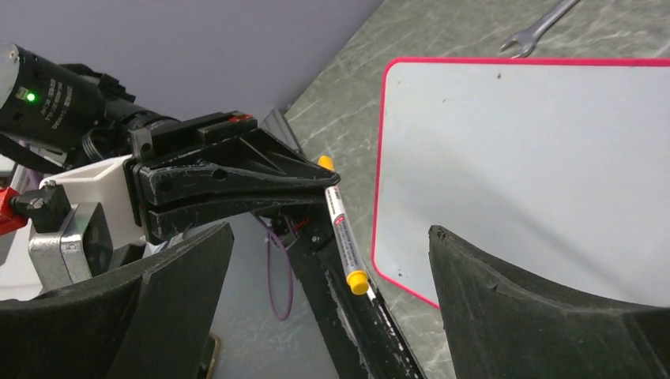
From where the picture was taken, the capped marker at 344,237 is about 0.196m away.
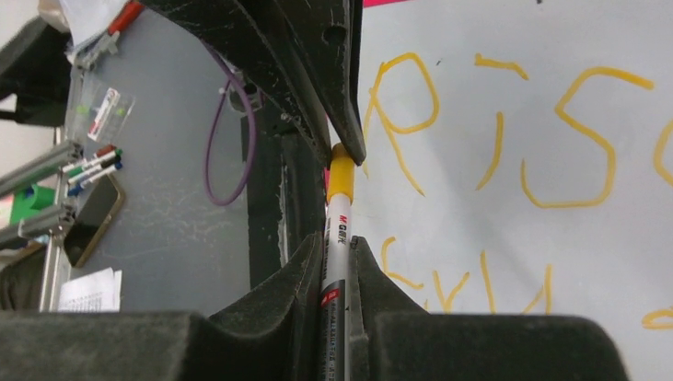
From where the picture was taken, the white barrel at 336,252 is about 0.138m away.
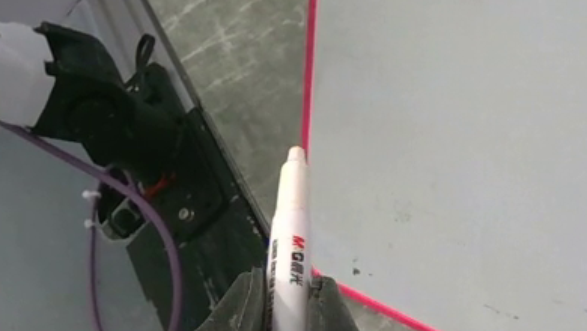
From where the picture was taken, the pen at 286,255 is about 0.140m away.
